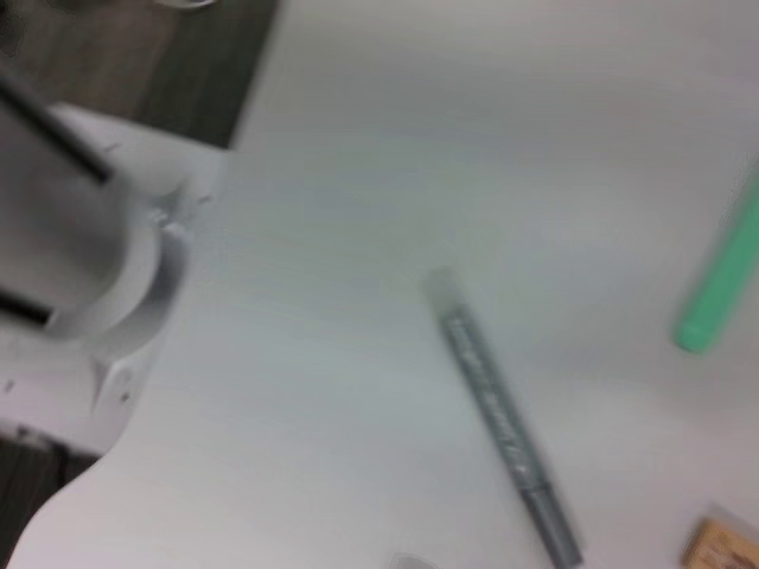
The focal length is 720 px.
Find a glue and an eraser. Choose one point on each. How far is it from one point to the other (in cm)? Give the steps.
Glue: at (504, 428), depth ≈ 29.6 cm
Eraser: at (718, 549), depth ≈ 28.5 cm
Gap across the image ≈ 9.3 cm
Depth gap = 29.6 - 28.5 = 1.1 cm
Straight-line distance = sqrt(gap across the image^2 + depth gap^2) = sqrt(9.3^2 + 1.1^2) = 9.4 cm
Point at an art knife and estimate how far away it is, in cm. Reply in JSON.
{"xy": [722, 279], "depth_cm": 31.4}
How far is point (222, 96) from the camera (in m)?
1.227
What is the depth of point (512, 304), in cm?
32.1
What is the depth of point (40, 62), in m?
1.260
